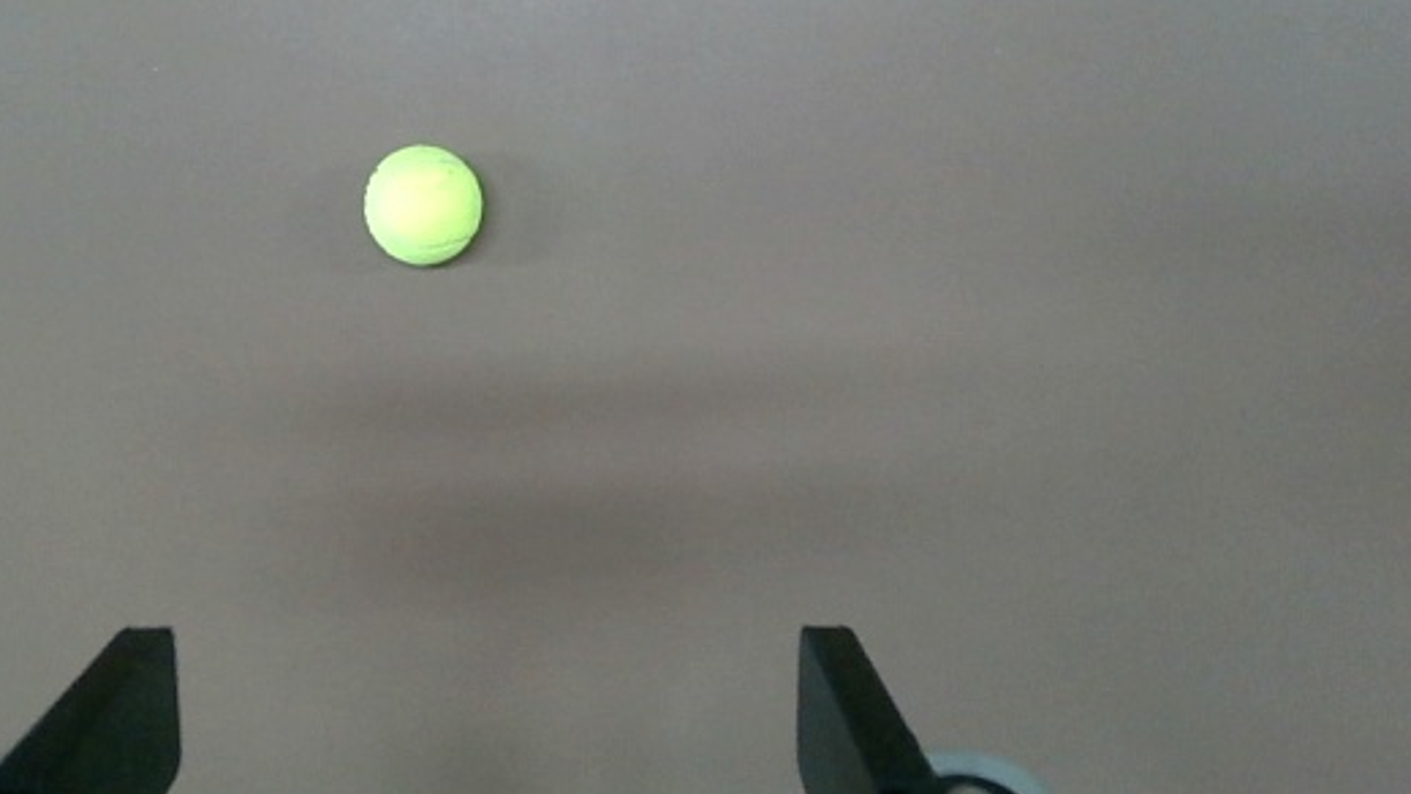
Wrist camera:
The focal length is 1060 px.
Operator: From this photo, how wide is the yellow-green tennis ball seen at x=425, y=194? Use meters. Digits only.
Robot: 0.067
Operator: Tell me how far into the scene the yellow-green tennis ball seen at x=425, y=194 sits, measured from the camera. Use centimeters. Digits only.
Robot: 57.9
